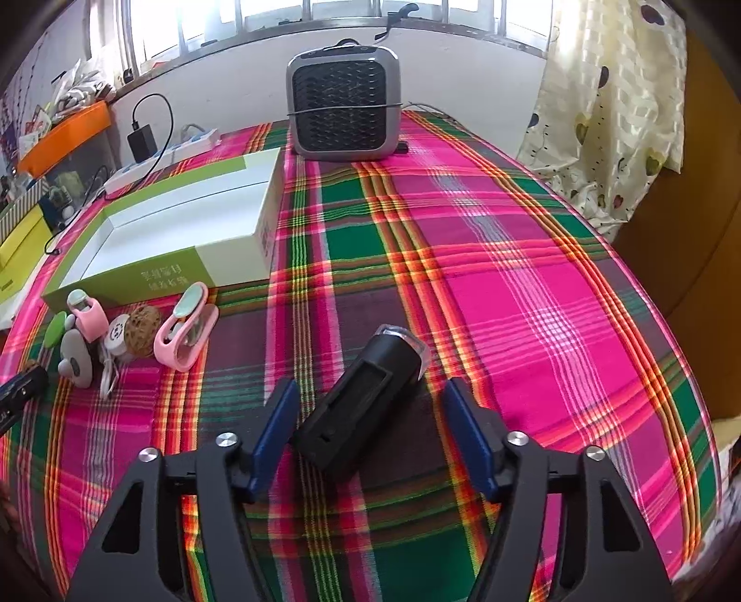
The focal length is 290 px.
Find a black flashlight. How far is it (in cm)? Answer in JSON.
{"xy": [359, 400], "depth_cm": 10.3}
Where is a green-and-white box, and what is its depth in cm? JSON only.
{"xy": [222, 271], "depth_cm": 15.6}
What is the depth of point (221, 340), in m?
0.142
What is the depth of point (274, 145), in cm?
34.1
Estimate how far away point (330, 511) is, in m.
0.090
